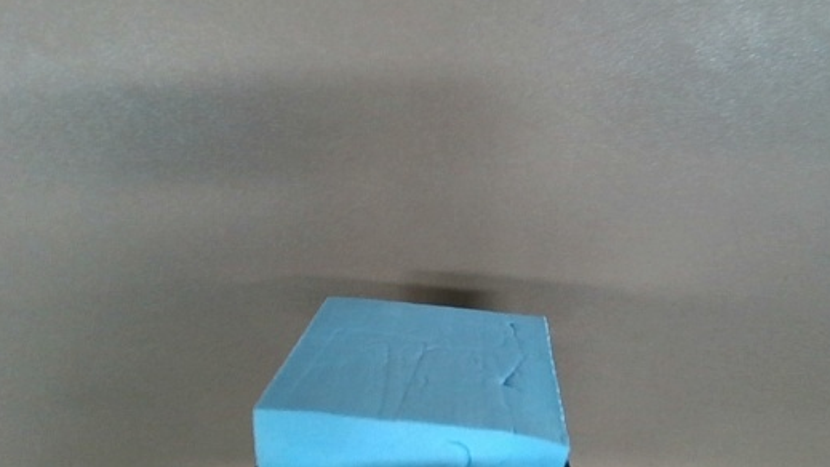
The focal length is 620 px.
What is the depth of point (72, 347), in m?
0.211
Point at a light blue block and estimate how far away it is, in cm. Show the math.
Position in the image: (413, 437)
Edges: (256, 454), (566, 454)
Size in the image = 566 - 256 = 310 px
True size ≈ 5.9 cm
Distance from the camera = focal length · true size / size in the image = 620 · 5.9 / 310 = 11.8 cm
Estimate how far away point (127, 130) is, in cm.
19.7
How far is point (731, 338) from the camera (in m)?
0.205
